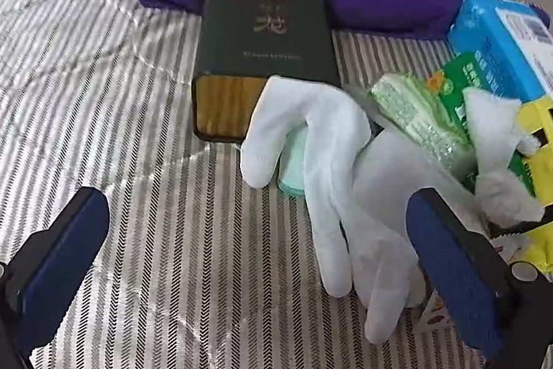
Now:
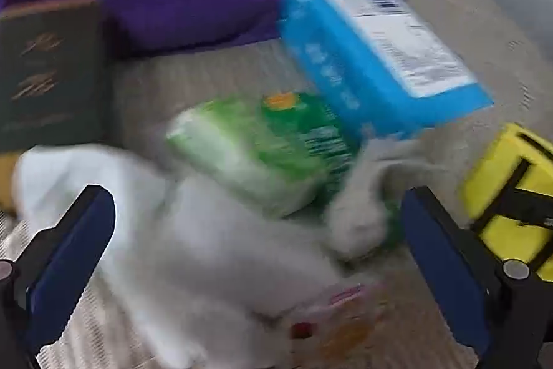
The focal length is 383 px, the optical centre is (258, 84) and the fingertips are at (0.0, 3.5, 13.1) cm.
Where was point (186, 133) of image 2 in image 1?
[384, 91]
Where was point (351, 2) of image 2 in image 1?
[515, 24]
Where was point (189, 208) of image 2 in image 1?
[395, 151]
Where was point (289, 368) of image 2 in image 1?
[429, 309]
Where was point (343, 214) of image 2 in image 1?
[497, 188]
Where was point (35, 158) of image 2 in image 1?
[277, 84]
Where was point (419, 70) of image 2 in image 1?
out of view
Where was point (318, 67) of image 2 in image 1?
[483, 72]
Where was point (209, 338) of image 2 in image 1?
[384, 267]
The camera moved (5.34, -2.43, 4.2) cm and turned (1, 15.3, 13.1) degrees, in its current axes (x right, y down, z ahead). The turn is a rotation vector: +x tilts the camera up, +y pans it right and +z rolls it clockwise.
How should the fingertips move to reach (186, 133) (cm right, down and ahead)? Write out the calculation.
Match in image 1: (384, 91)
Lens distortion: too large to triangulate
Estimated depth ≈ 19.3 cm
Right of the camera = (x − centre x) × depth ÷ focal length = (186 − 258) × 19.3 ÷ 383 = -3.6 cm
Down from the camera = (y − centre y) × depth ÷ focal length = (133 − 84) × 19.3 ÷ 383 = 2.5 cm
Offset = (right, down, depth) − fingertips = (-3.6, 2.5, 19.3) − (0.0, 3.5, 13.1) = (-3.6, -1.0, 6.2) cm
Between the fingers? no
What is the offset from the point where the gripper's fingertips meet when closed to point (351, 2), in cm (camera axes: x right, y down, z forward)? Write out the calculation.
Match in image 1: (515, 24)
Lens distortion: too large to triangulate
Estimated depth ≈ 27.3 cm
Right of the camera ≈ 6.8 cm
Down from the camera ≈ -6.1 cm
Offset = (right, down, depth) − fingertips = (6.8, -6.1, 27.3) − (0.0, 3.5, 13.1) = (6.8, -9.6, 14.2) cm
Between the fingers? no
